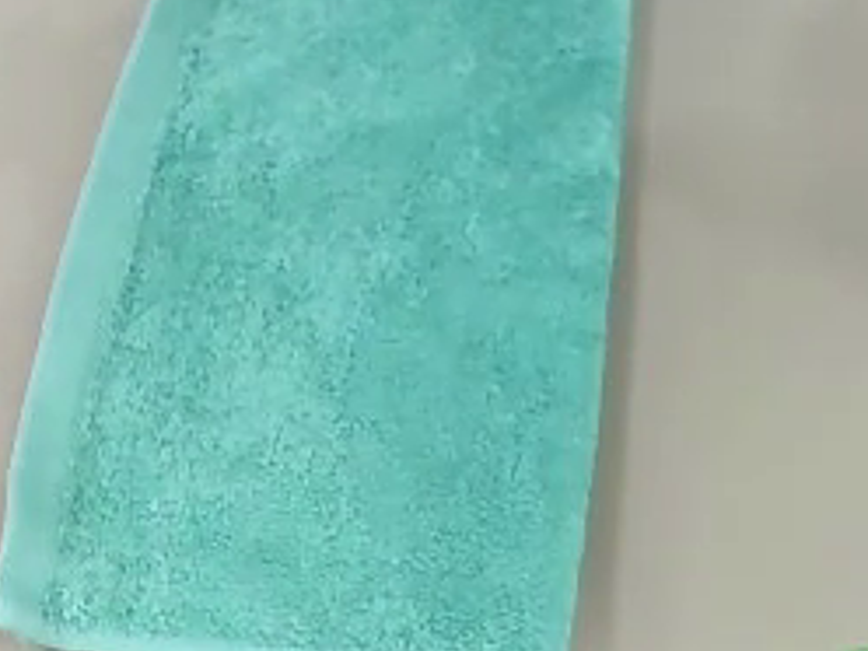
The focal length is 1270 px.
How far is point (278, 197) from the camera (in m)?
0.42
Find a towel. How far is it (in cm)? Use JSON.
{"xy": [302, 453], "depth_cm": 38.2}
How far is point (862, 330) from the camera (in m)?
0.40
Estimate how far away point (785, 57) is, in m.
0.45
